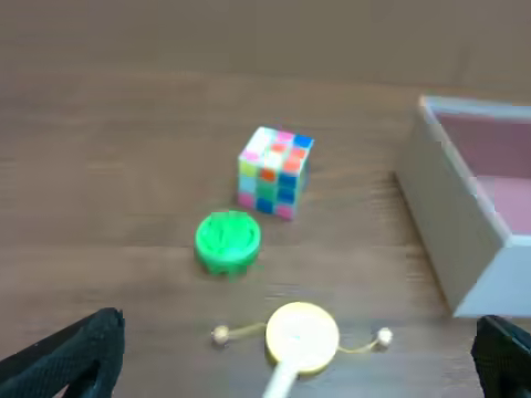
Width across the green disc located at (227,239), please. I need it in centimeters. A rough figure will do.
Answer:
That'd be about 5 cm.
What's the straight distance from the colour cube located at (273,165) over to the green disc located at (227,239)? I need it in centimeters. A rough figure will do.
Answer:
The distance is about 7 cm.
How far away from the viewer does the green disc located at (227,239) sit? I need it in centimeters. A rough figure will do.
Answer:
Roughly 29 cm.
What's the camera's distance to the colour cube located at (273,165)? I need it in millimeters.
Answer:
The colour cube located at (273,165) sits about 311 mm away.
